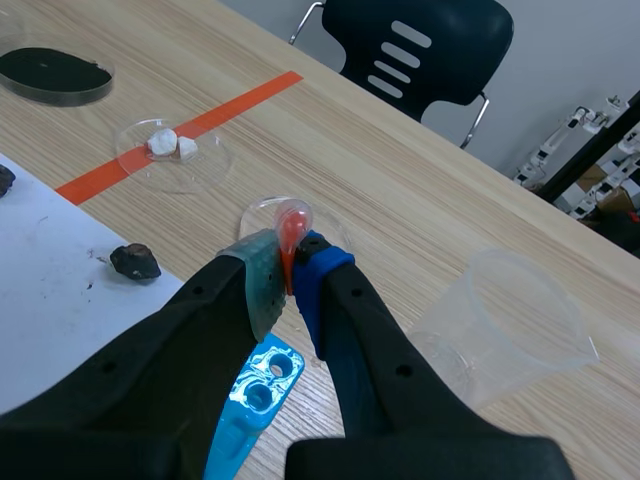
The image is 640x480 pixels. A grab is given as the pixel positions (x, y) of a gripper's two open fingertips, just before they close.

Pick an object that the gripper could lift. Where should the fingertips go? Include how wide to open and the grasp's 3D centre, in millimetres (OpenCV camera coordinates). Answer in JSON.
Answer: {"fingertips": [[123, 291], [148, 243]], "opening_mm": 38, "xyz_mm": [-118, 18, 242]}

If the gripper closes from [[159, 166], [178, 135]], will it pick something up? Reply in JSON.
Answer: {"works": true}

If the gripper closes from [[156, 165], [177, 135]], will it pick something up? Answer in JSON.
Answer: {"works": true}

